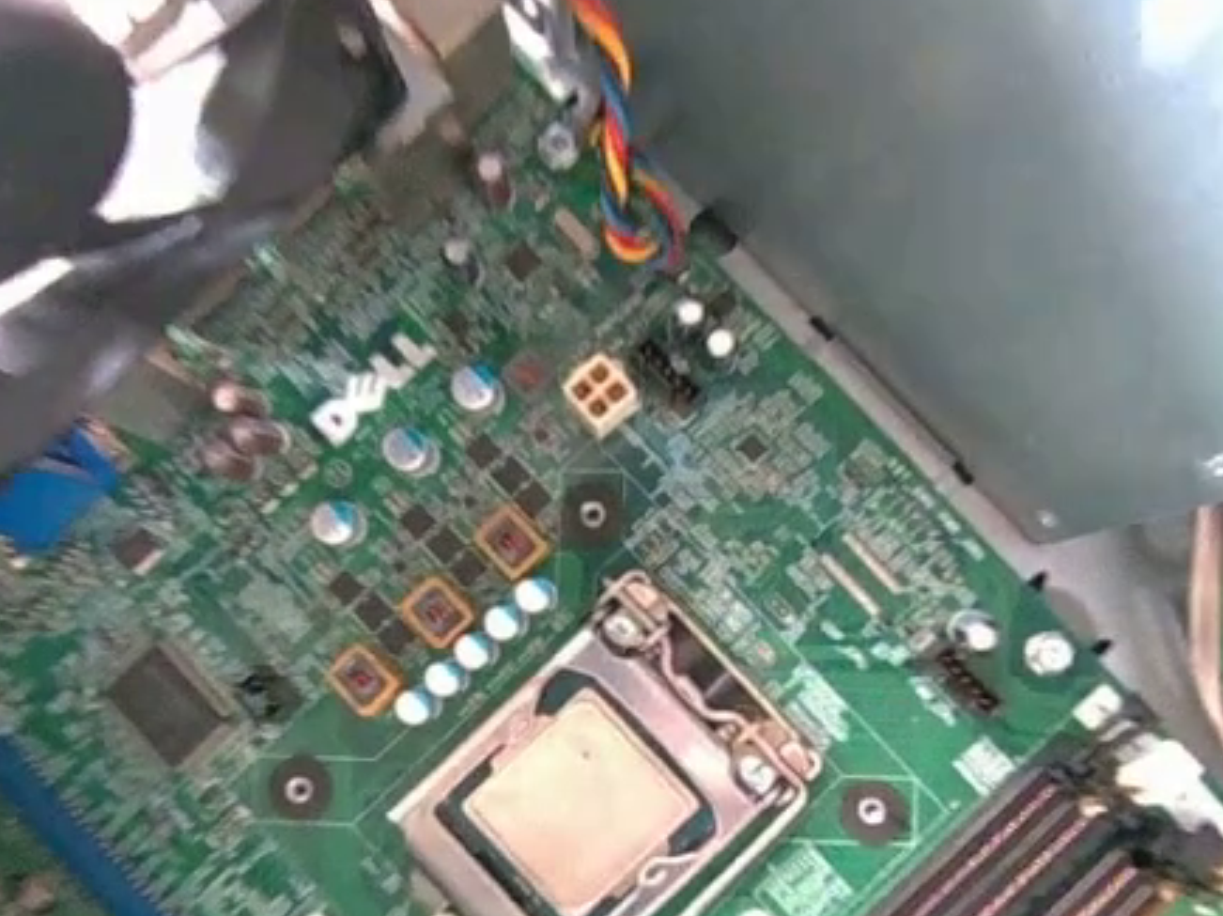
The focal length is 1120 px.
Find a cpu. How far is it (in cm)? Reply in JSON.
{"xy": [576, 804], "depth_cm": 20.2}
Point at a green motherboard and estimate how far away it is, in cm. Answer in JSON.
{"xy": [263, 756], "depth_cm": 21.0}
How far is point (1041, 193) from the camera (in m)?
0.128
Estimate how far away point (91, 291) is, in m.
0.159
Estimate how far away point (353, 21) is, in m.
0.141
